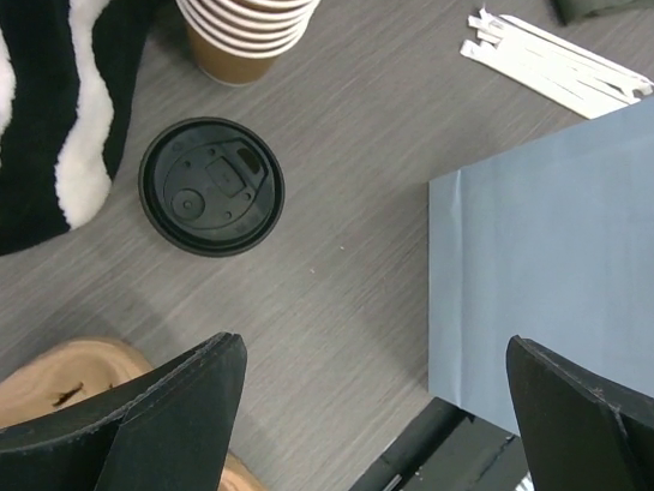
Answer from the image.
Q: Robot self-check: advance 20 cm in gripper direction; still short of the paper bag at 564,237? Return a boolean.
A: False
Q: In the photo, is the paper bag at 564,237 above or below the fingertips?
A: Above.
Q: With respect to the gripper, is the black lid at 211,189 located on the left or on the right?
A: Left.
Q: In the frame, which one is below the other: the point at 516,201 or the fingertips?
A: The fingertips.
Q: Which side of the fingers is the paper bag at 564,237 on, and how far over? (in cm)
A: Right 11.9 cm.
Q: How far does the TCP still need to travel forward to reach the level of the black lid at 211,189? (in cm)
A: 14.8 cm.
